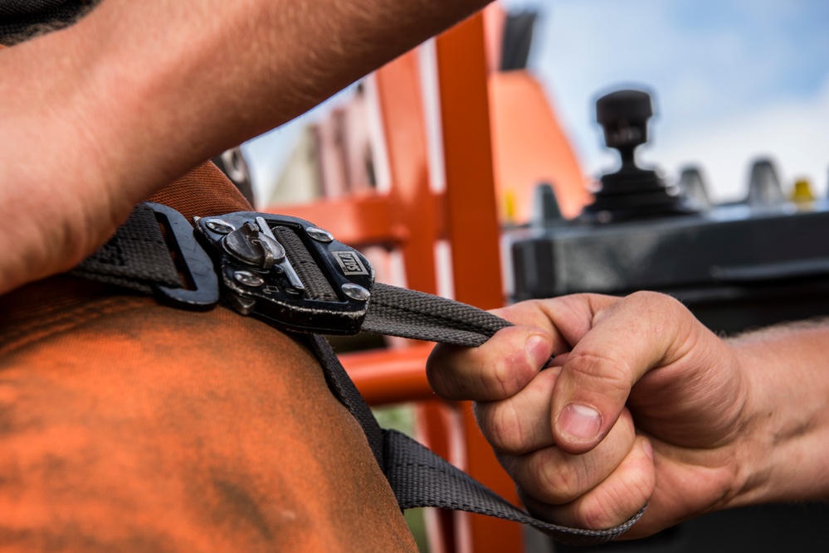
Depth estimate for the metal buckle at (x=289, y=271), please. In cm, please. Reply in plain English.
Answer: It's roughly 49 cm from the lens.
